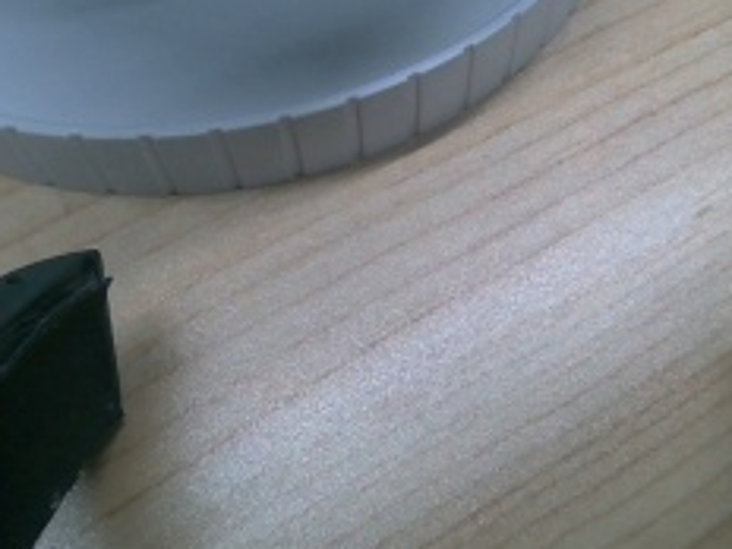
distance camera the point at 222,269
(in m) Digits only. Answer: 0.112
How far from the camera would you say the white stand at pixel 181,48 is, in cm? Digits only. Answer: 11.0
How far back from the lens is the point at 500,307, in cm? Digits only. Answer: 10.9
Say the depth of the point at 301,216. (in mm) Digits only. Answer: 115
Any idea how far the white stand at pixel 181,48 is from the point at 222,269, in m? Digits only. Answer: 0.037
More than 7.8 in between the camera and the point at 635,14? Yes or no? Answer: no
